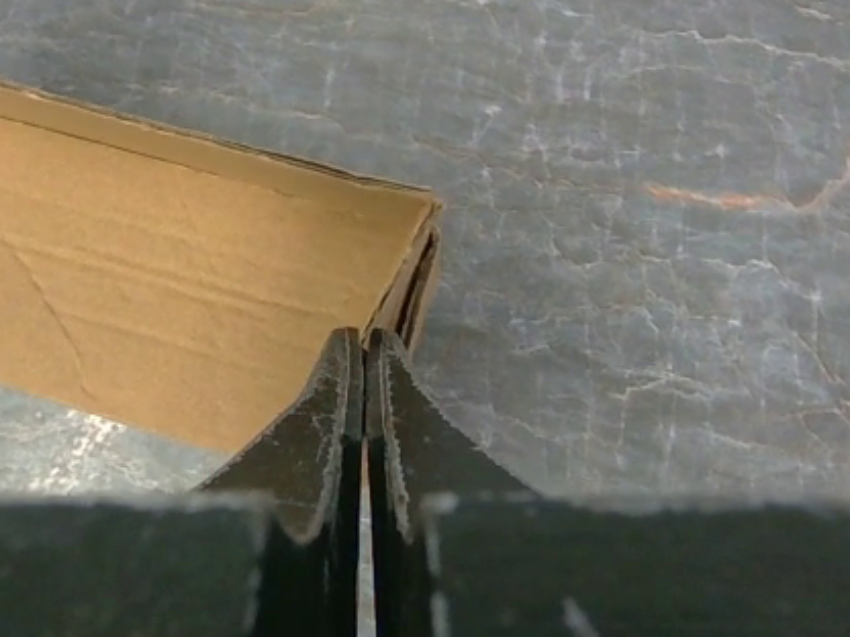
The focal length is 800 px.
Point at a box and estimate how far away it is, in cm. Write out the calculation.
Location: (139, 272)
Edges: (15, 387), (88, 109)
Size in the image = sqrt((88 - 15)^2 + (387 - 109)^2) = 287 px
Physical size: about 6.8 cm
Distance from the camera = focal length * physical size / size in the image = 800 * 6.8 / 287 = 19.0 cm
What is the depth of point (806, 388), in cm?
34.9
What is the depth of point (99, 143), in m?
0.193
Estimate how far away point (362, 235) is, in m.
0.176
